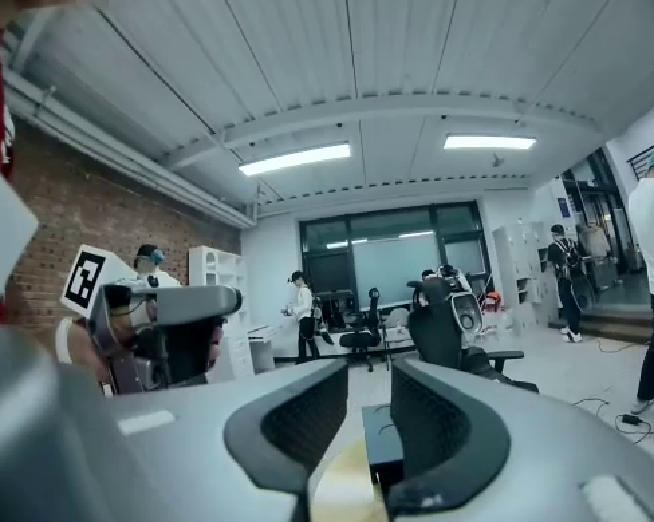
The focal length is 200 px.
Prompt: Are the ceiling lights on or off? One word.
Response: On

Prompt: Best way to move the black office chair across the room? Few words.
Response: Roll it by the backrest, minding floor cables

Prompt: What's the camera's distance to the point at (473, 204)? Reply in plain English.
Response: Somewhere near 3.15 meters.

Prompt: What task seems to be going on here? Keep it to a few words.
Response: Unclear, maybe testing or demoing handheld grippers

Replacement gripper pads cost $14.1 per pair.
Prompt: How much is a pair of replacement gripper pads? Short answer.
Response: $14.1 per pair

